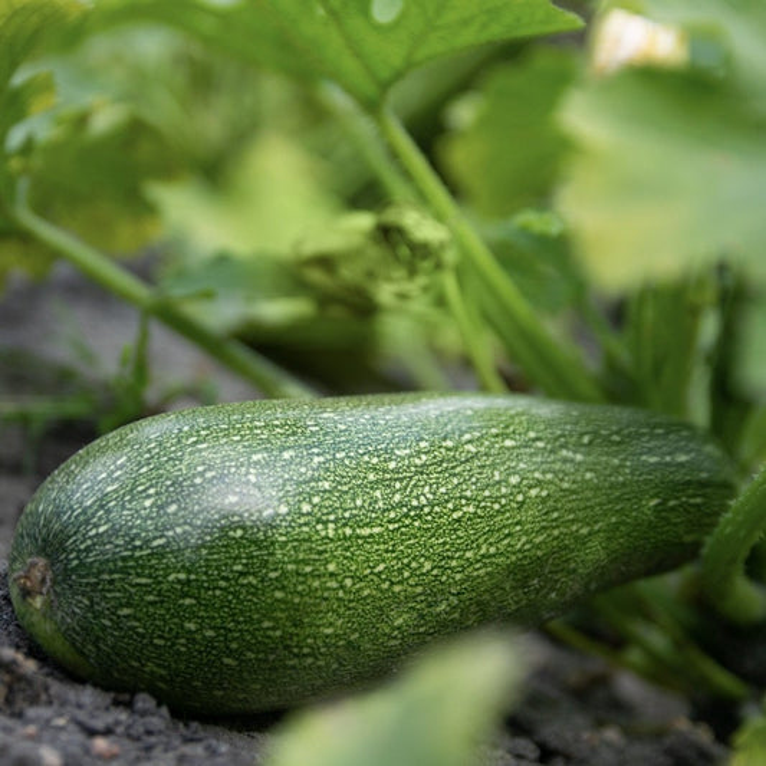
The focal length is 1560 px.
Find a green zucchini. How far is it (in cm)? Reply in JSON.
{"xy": [344, 538], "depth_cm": 46.8}
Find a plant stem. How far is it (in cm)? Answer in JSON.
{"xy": [163, 309], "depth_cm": 60.1}
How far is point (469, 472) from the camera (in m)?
0.491
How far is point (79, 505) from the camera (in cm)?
46.7
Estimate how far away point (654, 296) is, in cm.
58.1
